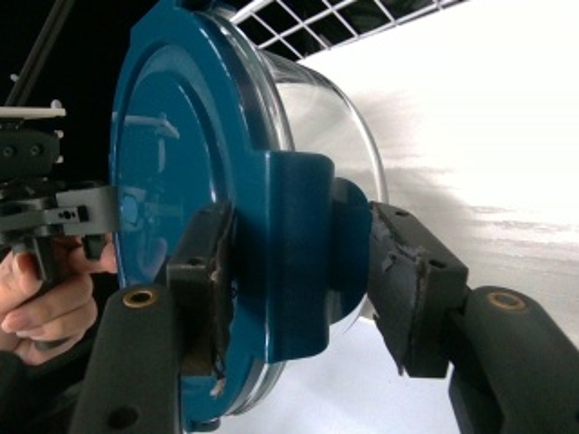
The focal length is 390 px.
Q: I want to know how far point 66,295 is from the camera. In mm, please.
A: Around 258 millimeters
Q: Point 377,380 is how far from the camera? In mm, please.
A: Around 365 millimeters
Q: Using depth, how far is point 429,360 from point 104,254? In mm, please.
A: Around 237 millimeters
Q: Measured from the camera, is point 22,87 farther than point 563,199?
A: Yes
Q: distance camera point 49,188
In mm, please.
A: Around 251 millimeters
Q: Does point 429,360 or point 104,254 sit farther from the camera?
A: Point 104,254
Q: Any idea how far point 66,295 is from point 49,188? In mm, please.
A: Around 73 millimeters
